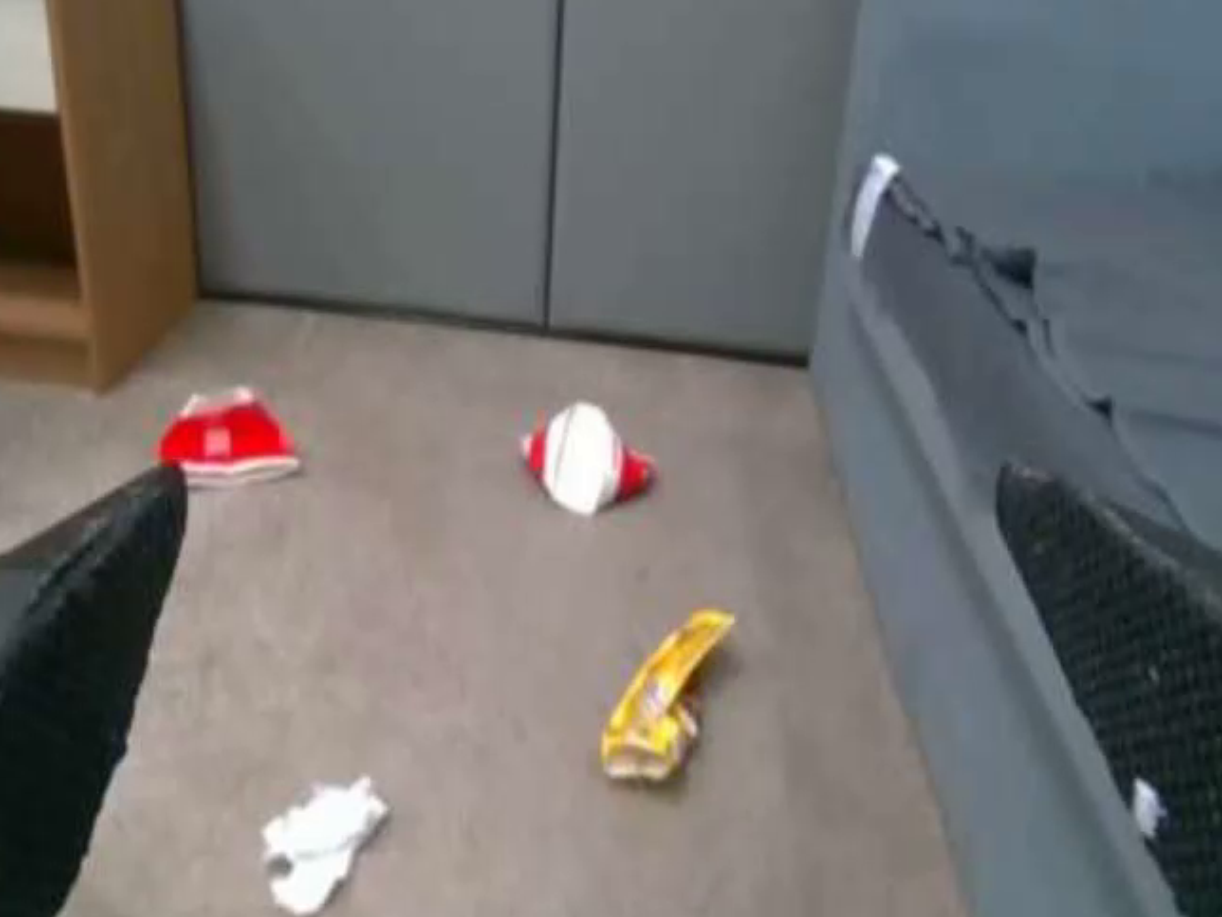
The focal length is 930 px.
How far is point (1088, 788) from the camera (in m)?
0.476
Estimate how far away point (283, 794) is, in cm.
69.8
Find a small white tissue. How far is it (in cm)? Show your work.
Location: (314, 840)
Endpoints: (273, 893), (360, 778)
Apparent size = √((360 − 273)² + (893 − 778)²) = 144 px
Actual size ≈ 9.8 cm
Distance from the camera = focal length × actual size / apparent size = 930 × 9.8 / 144 = 63.3 cm
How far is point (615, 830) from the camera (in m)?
0.686
